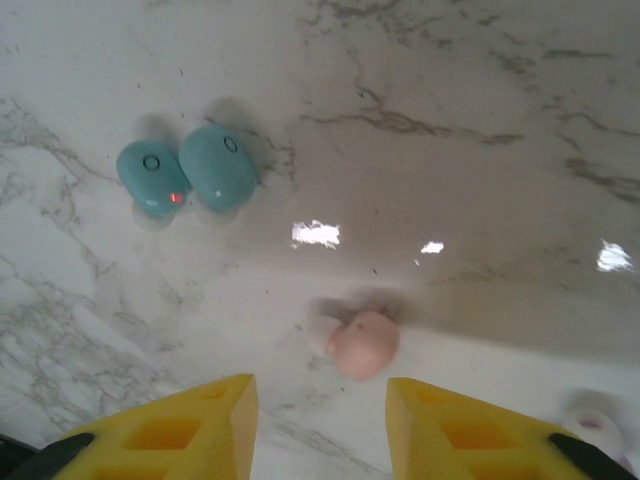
In a top-to-bottom list of what's in the photo, would the teal earbuds near (191, 178) be placed ahead of the peach earbud near (364, 346)? Return JSON.
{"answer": "yes"}

Taking x to grow rightward, would the offset dx = x_centre - x_object for the teal earbuds near (191, 178) be negative or positive? Return JSON.
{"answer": "positive"}

To push the teal earbuds near (191, 178) toward the peach earbud near (364, 346), which side of the teal earbuds near (191, 178) does my hand go on, left or right, from the camera's view? Return JSON.
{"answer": "left"}

